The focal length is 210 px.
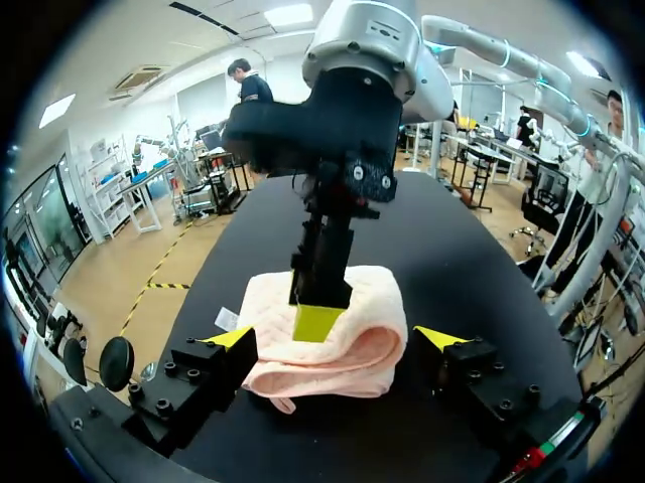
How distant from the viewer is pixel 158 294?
1.214 m

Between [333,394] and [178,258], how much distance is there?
75.50 inches

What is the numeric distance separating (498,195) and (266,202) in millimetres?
3157

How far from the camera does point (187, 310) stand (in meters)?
0.291

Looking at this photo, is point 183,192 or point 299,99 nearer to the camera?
point 183,192

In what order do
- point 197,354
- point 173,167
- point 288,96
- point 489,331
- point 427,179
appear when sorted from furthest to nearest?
point 288,96 → point 173,167 → point 427,179 → point 489,331 → point 197,354

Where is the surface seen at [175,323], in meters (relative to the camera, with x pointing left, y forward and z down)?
(0.254, 0.265, 0.121)

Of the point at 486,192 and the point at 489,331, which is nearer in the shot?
the point at 489,331

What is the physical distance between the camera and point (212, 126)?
311.4 centimetres

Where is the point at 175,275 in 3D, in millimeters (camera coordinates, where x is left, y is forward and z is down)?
(1249, 1379, 207)

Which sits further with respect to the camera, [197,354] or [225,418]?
[225,418]

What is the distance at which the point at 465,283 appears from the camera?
12.52 inches

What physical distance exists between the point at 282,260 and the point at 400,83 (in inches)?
13.31

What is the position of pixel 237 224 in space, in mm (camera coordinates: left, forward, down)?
(242, 510, -64)

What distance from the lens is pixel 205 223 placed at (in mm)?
1977

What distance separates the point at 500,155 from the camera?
5.005ft

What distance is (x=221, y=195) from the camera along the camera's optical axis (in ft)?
7.004

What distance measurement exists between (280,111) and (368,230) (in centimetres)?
37.6

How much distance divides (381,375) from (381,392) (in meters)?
0.023

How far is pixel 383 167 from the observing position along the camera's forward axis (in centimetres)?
10.8

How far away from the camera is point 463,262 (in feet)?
1.176

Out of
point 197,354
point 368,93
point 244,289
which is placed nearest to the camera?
point 197,354

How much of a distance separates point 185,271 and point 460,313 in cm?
177.7
